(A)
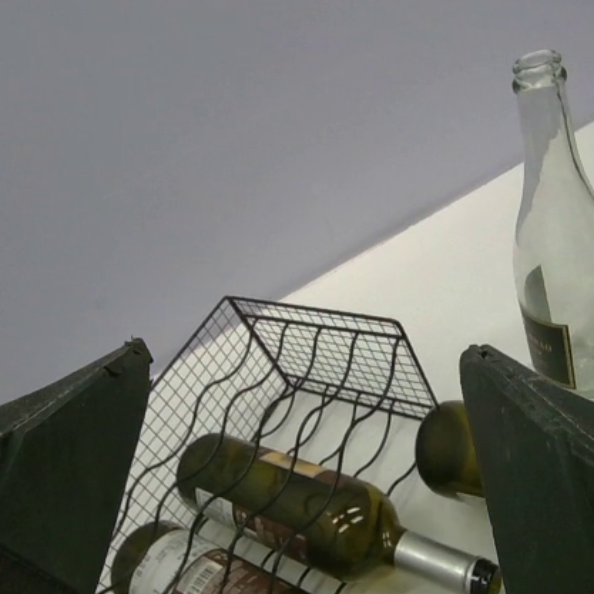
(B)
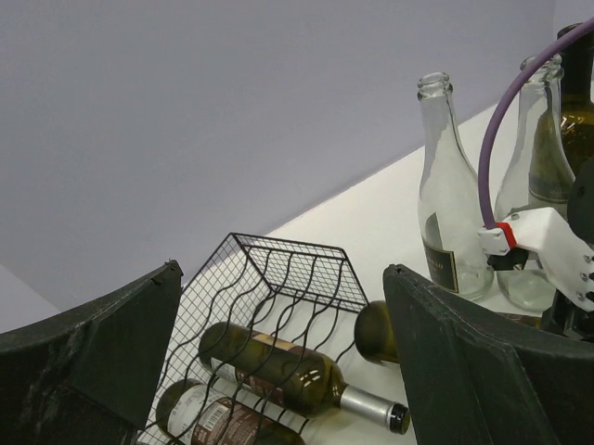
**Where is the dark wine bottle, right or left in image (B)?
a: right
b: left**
b

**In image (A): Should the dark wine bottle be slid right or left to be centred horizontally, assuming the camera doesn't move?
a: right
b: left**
a

